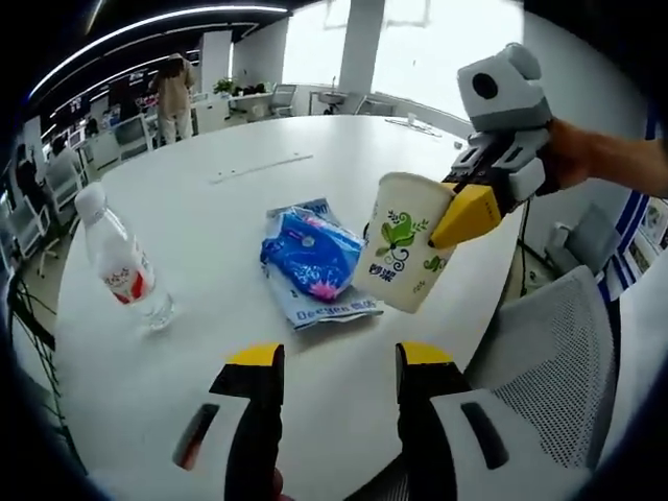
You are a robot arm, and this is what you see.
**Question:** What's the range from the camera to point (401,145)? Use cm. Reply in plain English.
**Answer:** Maybe 82.6 cm.

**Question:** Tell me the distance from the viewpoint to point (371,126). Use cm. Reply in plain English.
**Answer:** About 104.9 cm from the camera.

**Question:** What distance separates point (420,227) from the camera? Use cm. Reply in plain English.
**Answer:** 12.3 cm.

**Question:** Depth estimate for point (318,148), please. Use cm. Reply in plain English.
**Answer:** Point (318,148) sits about 64.1 cm away.

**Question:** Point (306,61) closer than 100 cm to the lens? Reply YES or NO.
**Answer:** NO.

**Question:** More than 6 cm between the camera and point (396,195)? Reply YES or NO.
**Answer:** YES.

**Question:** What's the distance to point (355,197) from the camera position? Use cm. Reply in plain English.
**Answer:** It's 43.2 cm away.

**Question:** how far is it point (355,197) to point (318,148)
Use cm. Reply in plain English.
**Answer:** roughly 31.4 cm

